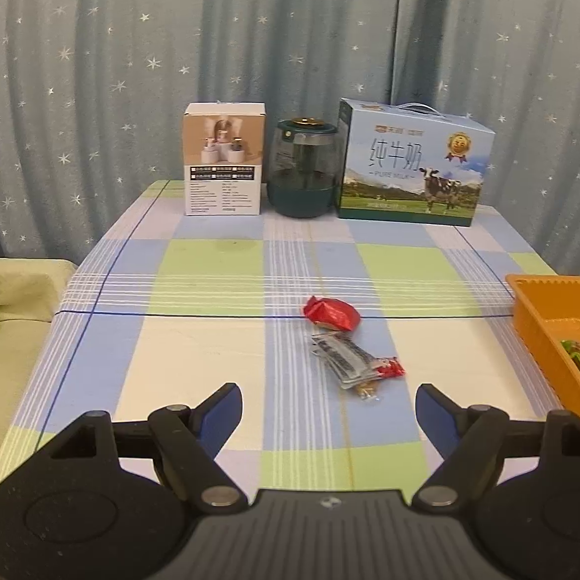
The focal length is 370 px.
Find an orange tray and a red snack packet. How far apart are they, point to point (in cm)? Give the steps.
Orange tray: at (553, 309), depth ≈ 48.6 cm
Red snack packet: at (329, 313), depth ≈ 41.3 cm
Difference in the image plane ≈ 33.6 cm
Depth difference = 48.6 - 41.3 = 7.3 cm
Distance = √(difference in the image plane² + depth difference²) = √(33.6² + 7.3²) = 34.4 cm
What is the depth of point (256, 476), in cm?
28.1
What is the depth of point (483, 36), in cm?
63.1
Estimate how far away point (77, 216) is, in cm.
78.9
